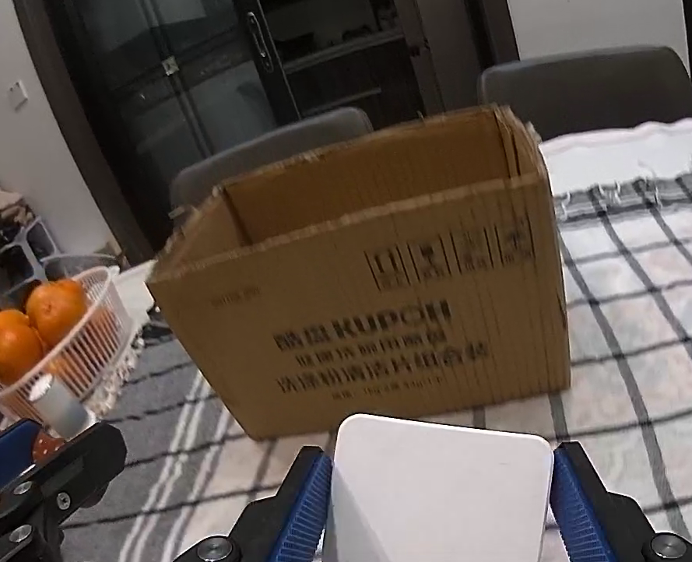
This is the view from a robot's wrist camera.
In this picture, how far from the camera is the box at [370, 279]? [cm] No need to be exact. 24
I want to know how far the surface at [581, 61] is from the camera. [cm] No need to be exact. 64
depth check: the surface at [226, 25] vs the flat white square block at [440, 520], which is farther surface at [226, 25]
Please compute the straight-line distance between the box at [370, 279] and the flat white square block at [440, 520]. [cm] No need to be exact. 16
